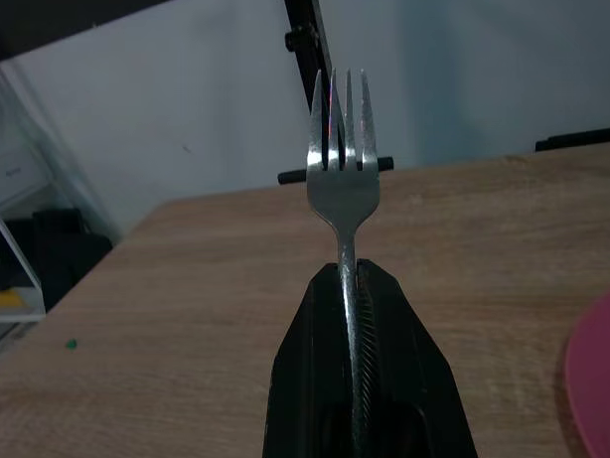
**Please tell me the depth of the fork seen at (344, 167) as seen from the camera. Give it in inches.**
about 4.9 inches

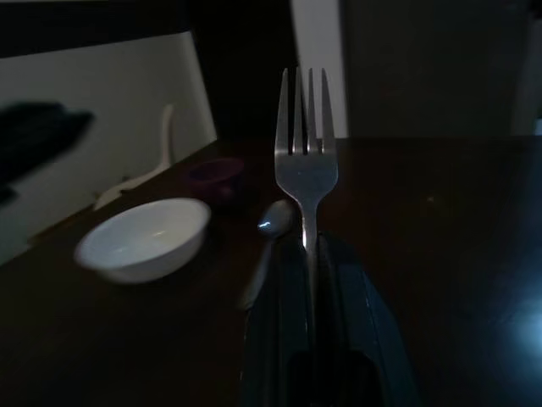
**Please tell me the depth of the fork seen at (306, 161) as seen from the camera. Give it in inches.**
about 4.8 inches

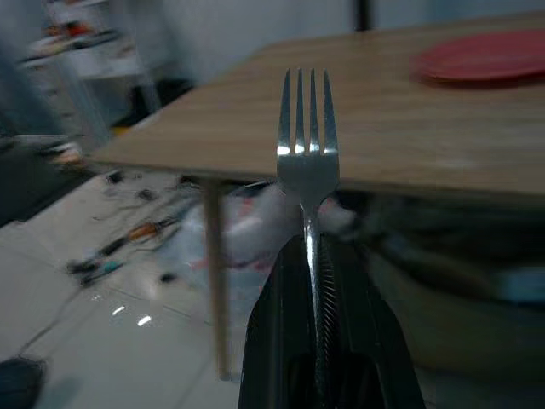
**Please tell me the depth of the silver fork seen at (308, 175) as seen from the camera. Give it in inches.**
about 4.6 inches

